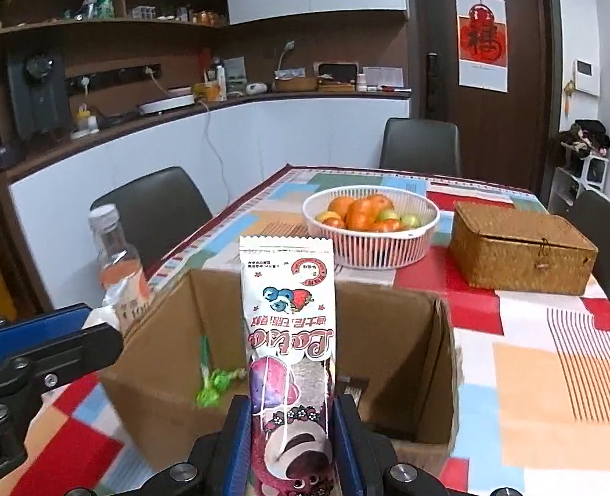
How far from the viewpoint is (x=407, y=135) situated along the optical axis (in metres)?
1.66

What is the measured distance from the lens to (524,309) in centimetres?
47.8

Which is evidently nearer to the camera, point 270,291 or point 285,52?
point 270,291

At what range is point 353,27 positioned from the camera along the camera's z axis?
6.299 ft

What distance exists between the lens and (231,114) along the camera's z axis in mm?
1801

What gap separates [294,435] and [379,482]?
43 millimetres

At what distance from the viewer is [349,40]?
1967mm

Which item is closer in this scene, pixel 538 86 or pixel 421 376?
pixel 421 376

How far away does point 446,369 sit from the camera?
0.688 feet

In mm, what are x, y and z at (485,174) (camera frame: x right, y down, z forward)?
(1257, -558, 2263)

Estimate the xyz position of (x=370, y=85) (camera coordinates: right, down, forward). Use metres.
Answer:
(0.398, -1.015, 2.026)

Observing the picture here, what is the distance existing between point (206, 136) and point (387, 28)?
129.7 cm

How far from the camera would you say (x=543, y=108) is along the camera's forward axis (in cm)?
188.0

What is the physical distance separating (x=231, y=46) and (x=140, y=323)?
2.45 metres

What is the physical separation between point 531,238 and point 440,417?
42.0cm

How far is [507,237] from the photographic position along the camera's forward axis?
0.49 m

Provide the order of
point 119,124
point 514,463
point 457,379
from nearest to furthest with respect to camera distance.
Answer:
point 457,379, point 514,463, point 119,124

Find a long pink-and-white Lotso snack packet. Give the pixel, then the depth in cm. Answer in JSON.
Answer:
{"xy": [290, 351], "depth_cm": 12.2}
